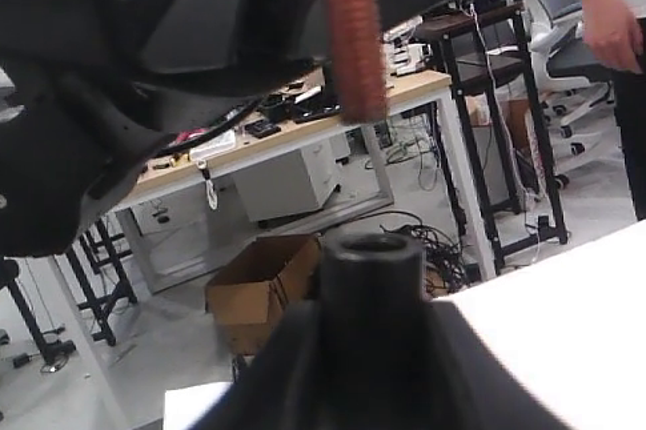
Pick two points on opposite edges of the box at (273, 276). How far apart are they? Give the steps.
Real span ≈ 42.7 cm
Opposite edges: (221, 329), (314, 236)
Span in pixels = √((314 − 221)² + (329 − 236)²) = 132 px
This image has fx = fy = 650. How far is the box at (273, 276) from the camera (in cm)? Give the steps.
Distance from the camera = focal length × real span / span in pixels = 650 × 42.7 / 132 = 210.3 cm
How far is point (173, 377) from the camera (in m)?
2.110
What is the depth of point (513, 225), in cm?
246.4
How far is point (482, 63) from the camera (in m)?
2.144
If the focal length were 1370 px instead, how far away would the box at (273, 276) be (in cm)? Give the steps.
Distance from the camera = focal length × real span / span in pixels = 1370 × 42.7 / 132 = 443.2 cm
